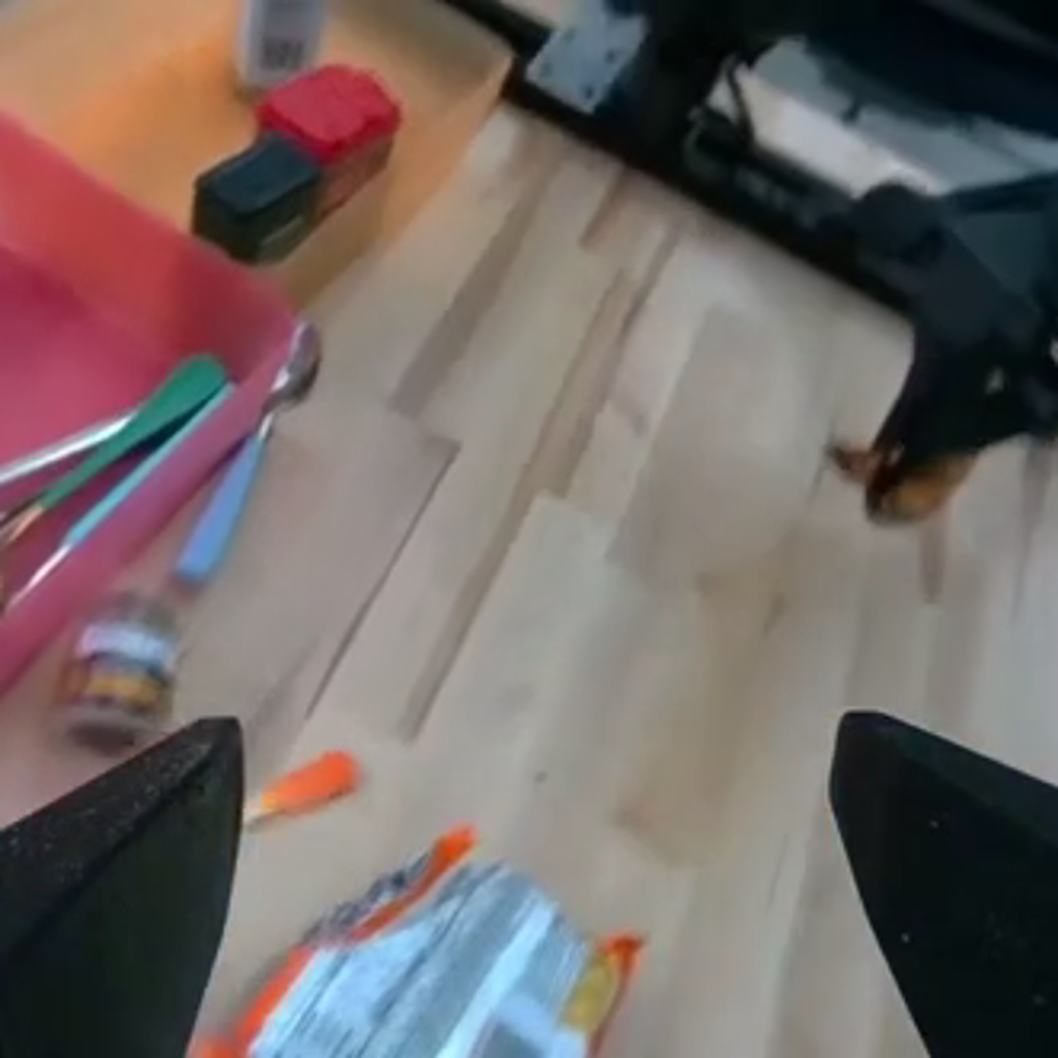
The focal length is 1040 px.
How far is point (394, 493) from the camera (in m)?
0.49
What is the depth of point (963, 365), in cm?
44.0
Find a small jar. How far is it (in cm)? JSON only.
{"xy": [116, 676], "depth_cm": 36.5}
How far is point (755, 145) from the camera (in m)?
0.69
